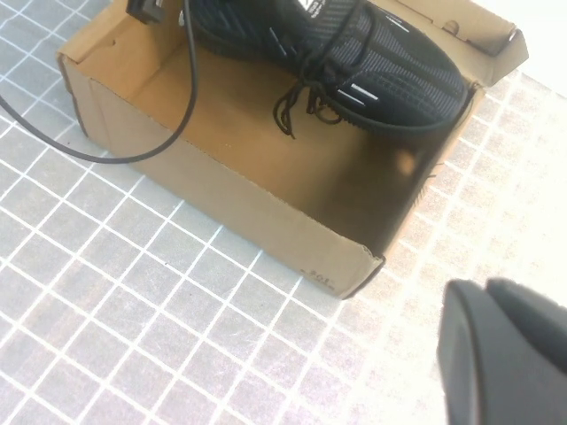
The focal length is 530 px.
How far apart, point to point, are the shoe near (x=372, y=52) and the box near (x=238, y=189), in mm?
Somewhere around 174 mm.
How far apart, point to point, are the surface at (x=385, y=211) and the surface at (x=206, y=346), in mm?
Somewhere around 235 mm.
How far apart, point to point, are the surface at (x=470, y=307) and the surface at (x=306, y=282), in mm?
Somewhere around 433 mm.
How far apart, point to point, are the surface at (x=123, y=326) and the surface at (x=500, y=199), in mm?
Somewhere around 423 mm.
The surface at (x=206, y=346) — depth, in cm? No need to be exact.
Somewhere near 49 cm.
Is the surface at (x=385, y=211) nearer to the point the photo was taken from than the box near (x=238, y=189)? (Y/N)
N.
